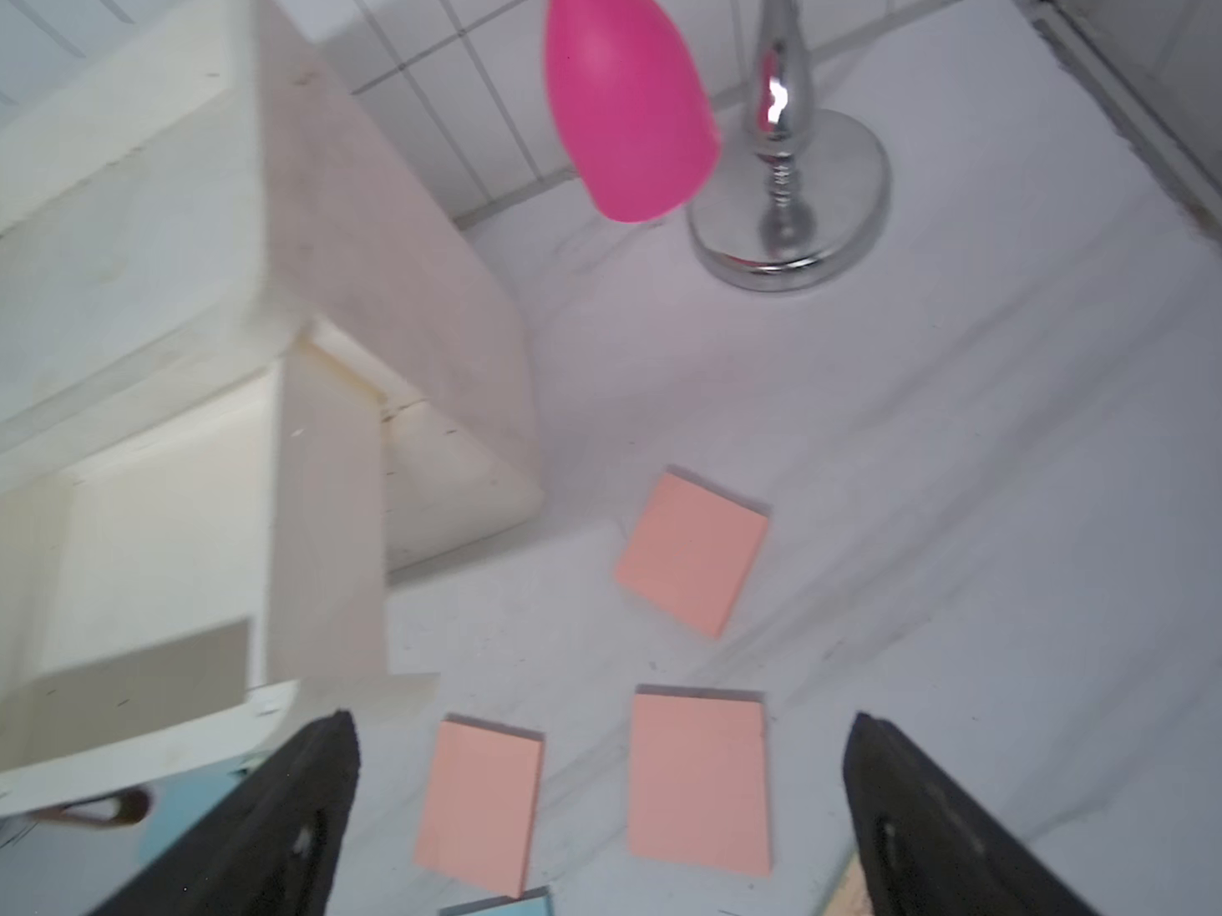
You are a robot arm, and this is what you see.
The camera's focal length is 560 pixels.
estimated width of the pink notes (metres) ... 0.079
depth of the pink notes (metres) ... 0.314
